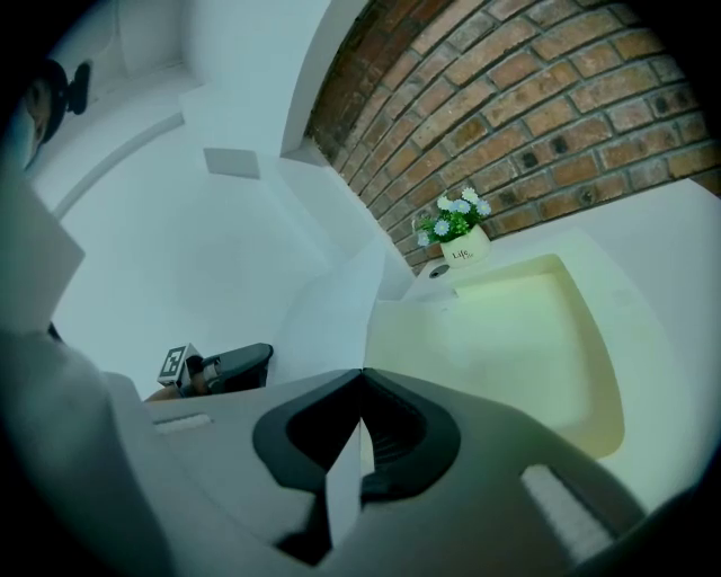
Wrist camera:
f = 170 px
A string stretched from point (515, 289) to point (362, 212) would measure 55.3 cm.
The segment joining point (428, 260) and point (349, 133) has a length of 51.2 cm.
Ranking point (239, 266) and point (488, 361) by depth, the farther comes out as point (239, 266).
The segment joining point (239, 266) and point (488, 361) has a length of 72.0 cm.
The camera is separated from point (216, 229) by 49.9 cm.
Of point (362, 212) and point (515, 289), the one farther from the camera is point (362, 212).
The z-distance from the camera to point (349, 133) is 43.7 cm.
